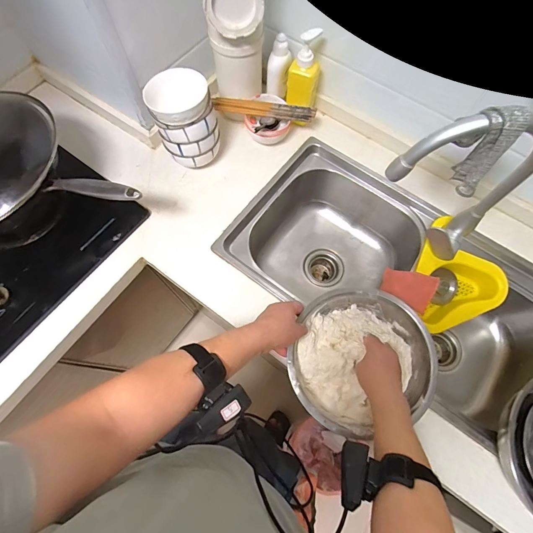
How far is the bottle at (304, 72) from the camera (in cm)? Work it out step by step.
Edges: (315, 27), (302, 106)
Physical size: about 18.5 cm
Size in the image = sqrt((315 - 302)^2 + (106 - 27)^2) = 80 px
Focal length: about 320 px
Depth = focal length * physical size / size in the image = 320 * 18.5 / 80 = 74.0 cm
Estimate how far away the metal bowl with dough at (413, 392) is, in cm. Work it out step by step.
Edges: (286, 361), (437, 361)
Physical size: about 26.5 cm
Size in the image = 437 - 286 = 151 px
Depth = focal length * physical size / size in the image = 320 * 26.5 / 151 = 56.2 cm
